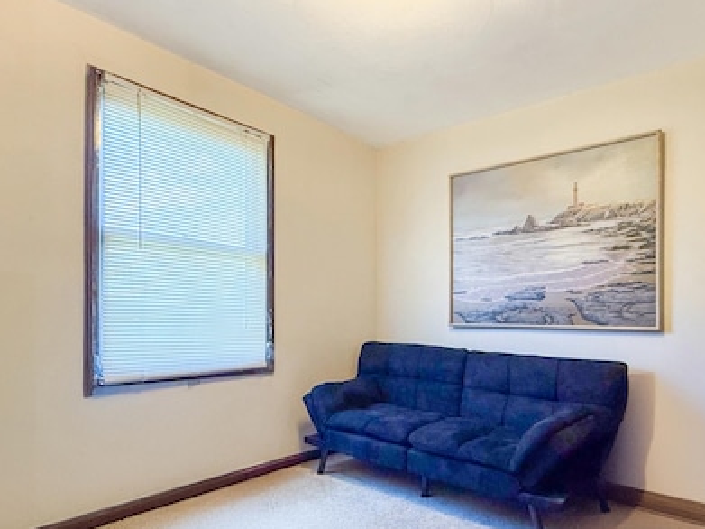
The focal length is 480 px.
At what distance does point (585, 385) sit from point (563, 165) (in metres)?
1.47

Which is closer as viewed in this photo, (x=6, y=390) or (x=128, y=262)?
(x=6, y=390)

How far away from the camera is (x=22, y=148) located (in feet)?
8.53

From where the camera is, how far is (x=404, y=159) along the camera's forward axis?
14.0 feet

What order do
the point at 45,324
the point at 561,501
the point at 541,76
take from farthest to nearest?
the point at 541,76, the point at 45,324, the point at 561,501

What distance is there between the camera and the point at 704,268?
2.55m

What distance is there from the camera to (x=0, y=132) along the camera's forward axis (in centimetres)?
255

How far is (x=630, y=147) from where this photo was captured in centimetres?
290

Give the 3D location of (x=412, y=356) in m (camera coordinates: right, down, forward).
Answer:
(0.47, 0.72, 3.61)

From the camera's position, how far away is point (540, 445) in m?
2.22

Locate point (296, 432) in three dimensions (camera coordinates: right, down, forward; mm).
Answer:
(-412, 1298, 3607)

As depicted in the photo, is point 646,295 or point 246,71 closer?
point 646,295

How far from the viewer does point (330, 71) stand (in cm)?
321

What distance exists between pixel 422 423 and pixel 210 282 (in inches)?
64.9

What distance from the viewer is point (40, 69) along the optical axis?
2.70 meters

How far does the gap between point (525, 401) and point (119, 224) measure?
102 inches

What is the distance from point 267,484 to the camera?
3.17 metres

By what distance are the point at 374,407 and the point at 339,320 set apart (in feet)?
2.75

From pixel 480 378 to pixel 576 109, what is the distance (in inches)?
74.6

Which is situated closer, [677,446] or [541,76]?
[677,446]

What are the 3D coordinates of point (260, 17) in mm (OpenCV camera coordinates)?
(-439, -1218, 2704)

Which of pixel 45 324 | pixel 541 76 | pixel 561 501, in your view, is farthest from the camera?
pixel 541 76

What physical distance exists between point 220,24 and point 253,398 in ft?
7.39
